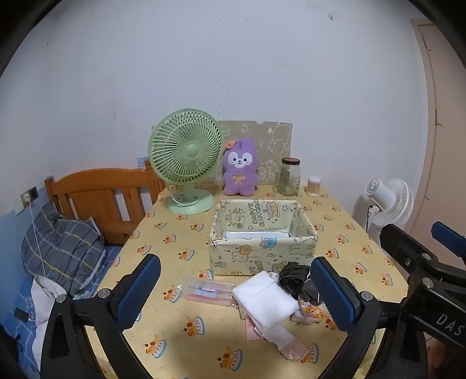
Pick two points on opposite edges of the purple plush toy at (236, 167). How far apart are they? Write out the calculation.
Physical size ≈ 12.3 cm
Endpoints: (224, 168), (256, 167)
Size in pixels = √((256 − 224)² + (168 − 167)²) = 32 px
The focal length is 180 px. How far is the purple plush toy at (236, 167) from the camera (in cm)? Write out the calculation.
Distance = focal length × physical size ÷ size in pixels = 180 × 12.3 ÷ 32 = 69.2 cm
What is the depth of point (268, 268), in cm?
32.5
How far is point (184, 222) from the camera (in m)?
0.521
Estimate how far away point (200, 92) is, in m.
0.607
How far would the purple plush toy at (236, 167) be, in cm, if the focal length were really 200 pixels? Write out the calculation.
Distance = focal length × physical size ÷ size in pixels = 200 × 12.3 ÷ 32 = 76.9 cm
